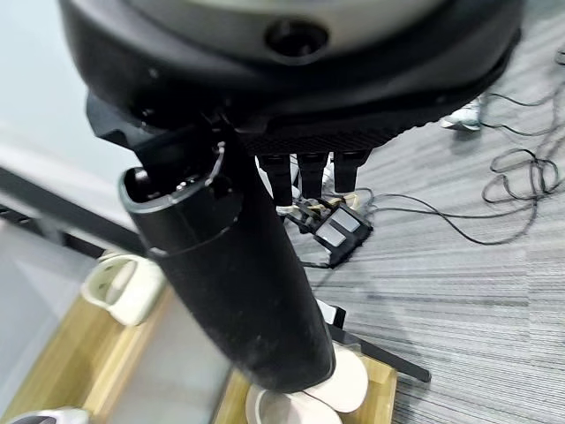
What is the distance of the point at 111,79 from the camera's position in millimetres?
44

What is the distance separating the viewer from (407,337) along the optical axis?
0.764 meters

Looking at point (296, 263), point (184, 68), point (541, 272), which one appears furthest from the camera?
point (541, 272)

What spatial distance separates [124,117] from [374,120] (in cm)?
4.9

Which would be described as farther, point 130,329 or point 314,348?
point 130,329

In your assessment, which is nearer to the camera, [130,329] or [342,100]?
[342,100]

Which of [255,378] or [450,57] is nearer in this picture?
[450,57]

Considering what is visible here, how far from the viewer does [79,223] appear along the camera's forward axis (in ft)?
0.913

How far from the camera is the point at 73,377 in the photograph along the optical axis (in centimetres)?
41.7

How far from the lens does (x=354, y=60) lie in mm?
45

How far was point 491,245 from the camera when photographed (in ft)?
2.456

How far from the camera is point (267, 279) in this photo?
6.8 centimetres

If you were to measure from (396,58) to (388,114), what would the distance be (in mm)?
10

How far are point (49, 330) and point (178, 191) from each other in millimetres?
580

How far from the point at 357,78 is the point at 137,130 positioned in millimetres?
42

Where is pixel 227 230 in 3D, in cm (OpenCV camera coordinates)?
(-1.2, 0.2, 5.9)

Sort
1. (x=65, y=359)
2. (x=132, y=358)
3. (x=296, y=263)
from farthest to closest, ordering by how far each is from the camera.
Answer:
(x=65, y=359), (x=132, y=358), (x=296, y=263)

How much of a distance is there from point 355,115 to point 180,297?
2.37 inches

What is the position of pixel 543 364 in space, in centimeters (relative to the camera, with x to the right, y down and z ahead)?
(54.2, 30.2, 54.1)

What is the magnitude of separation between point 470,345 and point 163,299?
0.729 meters

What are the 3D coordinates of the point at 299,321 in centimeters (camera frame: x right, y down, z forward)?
(0.5, 3.1, 7.9)

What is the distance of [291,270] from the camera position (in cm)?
7.5

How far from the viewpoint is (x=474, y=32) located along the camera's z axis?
0.044 m
